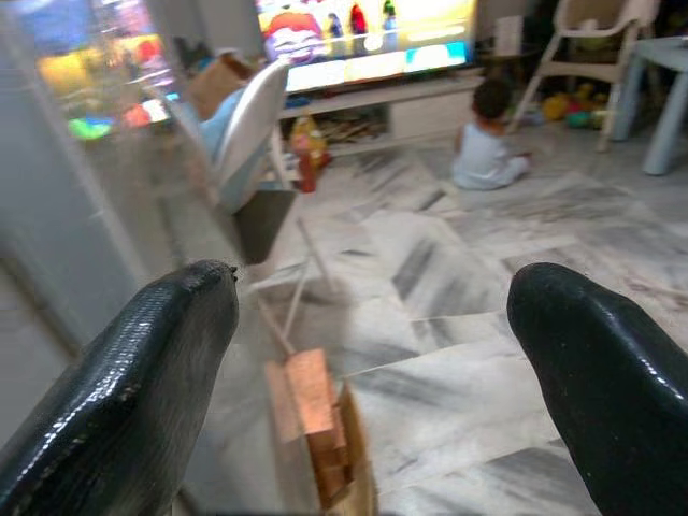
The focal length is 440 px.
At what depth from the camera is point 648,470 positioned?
63 mm

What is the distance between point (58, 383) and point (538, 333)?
0.276ft

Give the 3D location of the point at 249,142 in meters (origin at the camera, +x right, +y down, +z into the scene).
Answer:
(-0.195, -0.228, 0.879)

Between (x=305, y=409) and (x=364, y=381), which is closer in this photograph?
(x=305, y=409)

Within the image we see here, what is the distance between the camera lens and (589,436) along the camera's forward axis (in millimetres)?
75

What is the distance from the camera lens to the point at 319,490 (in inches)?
34.56

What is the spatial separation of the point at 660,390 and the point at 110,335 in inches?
3.13

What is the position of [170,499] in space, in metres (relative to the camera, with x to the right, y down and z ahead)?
(-0.029, 0.040, 0.072)

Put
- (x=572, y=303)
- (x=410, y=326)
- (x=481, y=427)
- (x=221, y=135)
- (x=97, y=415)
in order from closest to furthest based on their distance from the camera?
1. (x=97, y=415)
2. (x=572, y=303)
3. (x=221, y=135)
4. (x=481, y=427)
5. (x=410, y=326)

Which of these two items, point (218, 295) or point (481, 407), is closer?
point (218, 295)

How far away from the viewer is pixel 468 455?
92.8 cm

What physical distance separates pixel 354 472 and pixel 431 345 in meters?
0.411

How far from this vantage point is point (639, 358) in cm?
6.6

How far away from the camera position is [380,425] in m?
1.010

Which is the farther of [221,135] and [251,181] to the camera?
[251,181]

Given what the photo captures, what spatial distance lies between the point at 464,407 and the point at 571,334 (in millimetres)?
1023

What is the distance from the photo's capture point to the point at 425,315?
129.5 centimetres

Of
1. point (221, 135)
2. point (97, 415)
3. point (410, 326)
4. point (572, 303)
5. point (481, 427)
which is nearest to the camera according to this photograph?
point (97, 415)

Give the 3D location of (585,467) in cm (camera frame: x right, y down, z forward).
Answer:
(4.1, 3.7, 7.6)

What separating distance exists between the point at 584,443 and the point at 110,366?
78 millimetres

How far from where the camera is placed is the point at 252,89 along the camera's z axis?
80.1cm

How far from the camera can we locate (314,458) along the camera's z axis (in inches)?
33.61

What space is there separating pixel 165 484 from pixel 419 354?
114.8cm
